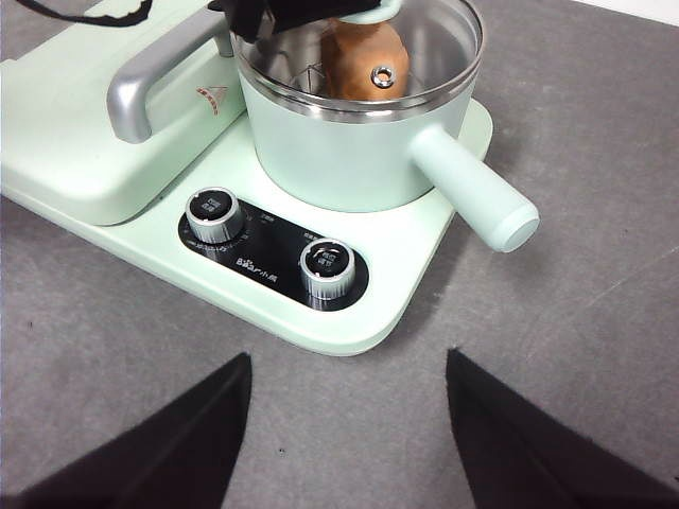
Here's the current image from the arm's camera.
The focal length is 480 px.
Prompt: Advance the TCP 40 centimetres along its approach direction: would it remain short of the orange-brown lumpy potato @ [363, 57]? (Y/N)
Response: N

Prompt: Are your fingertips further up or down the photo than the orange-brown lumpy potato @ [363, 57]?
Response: down

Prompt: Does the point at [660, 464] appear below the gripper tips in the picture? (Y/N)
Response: Y

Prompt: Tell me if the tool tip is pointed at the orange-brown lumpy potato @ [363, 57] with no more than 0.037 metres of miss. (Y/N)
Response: N

